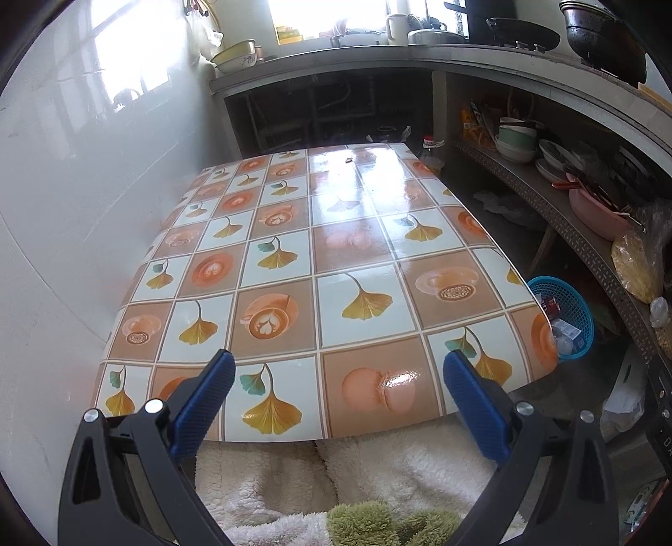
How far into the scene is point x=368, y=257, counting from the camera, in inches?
12.1in
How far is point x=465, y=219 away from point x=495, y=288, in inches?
5.3in
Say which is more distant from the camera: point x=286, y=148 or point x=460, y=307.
Point x=286, y=148
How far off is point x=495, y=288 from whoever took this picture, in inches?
9.6in
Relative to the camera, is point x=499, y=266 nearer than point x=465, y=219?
Yes
